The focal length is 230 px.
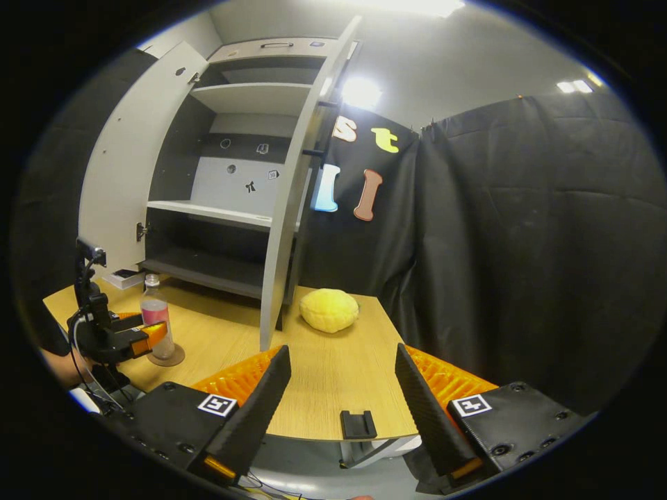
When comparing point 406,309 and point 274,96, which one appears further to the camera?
point 406,309

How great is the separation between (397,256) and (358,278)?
273 mm

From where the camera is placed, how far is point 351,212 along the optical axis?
3.707 ft

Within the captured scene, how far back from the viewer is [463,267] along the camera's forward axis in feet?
2.960

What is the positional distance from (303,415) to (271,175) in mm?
863

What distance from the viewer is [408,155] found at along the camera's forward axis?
4.215 feet

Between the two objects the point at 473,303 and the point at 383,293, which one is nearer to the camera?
the point at 473,303

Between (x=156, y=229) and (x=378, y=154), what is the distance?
3.898 ft

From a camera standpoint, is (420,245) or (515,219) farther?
(420,245)

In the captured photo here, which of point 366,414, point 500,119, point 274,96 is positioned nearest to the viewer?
point 366,414

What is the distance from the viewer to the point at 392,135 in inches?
48.78

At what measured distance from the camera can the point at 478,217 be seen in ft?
2.789

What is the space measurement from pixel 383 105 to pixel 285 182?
158.1 centimetres

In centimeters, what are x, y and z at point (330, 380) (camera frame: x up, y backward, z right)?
(-36.1, -45.3, -1.1)

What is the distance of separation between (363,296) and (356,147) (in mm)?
912

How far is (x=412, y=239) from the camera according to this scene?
1231 millimetres

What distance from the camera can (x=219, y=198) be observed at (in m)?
0.778

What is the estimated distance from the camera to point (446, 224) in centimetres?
103.0

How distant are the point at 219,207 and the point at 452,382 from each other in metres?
0.913

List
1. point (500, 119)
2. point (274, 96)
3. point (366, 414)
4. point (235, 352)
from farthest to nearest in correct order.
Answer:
point (500, 119), point (274, 96), point (235, 352), point (366, 414)

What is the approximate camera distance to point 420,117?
1.344 meters

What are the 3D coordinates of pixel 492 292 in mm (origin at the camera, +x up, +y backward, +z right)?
(-195, -734, 658)

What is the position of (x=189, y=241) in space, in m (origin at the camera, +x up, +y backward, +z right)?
(0.043, -0.760, -0.584)
